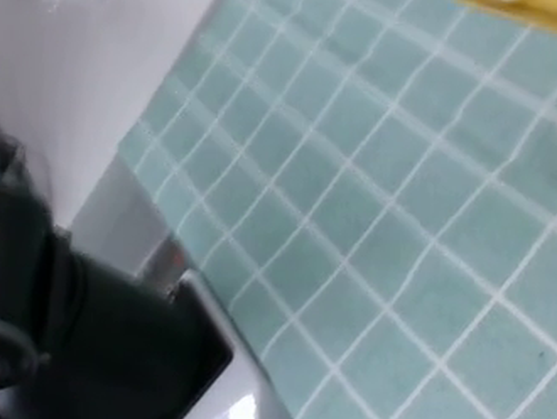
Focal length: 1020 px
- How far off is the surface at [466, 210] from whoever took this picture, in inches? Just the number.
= 18.6
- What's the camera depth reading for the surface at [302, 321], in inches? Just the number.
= 20.5
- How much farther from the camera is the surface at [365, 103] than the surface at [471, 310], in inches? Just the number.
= 4.3
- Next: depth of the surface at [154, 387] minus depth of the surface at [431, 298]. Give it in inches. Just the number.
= 3.2
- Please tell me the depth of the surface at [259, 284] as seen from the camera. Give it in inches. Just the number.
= 22.0
